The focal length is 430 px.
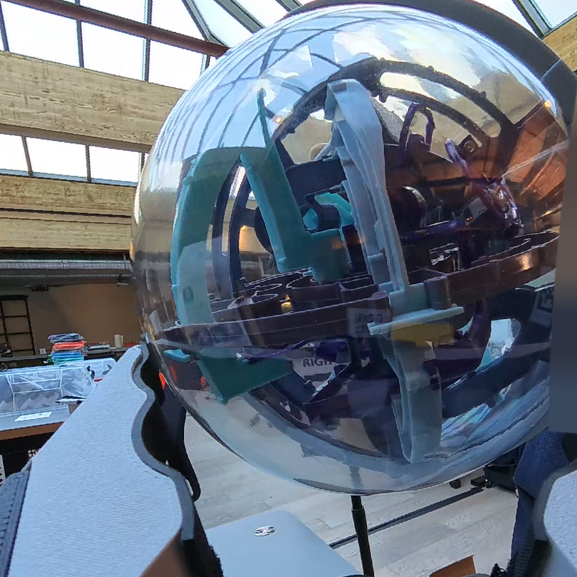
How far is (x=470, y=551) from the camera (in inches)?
66.36

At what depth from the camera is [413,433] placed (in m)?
0.103

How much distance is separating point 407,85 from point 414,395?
0.075m

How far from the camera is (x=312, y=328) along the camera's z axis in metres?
0.101

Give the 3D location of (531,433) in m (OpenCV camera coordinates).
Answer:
(0.068, 0.041, 0.107)

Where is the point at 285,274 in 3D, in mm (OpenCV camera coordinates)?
(0, -2, 108)

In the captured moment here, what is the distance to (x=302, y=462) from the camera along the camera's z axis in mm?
114

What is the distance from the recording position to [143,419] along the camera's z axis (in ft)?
0.321

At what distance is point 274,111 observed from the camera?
0.380 ft

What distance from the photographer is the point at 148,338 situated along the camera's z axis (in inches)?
5.15

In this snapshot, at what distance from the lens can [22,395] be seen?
1.921 m

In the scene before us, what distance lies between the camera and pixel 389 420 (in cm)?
10.3

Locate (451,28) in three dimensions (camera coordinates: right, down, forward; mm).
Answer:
(43, -64, 118)
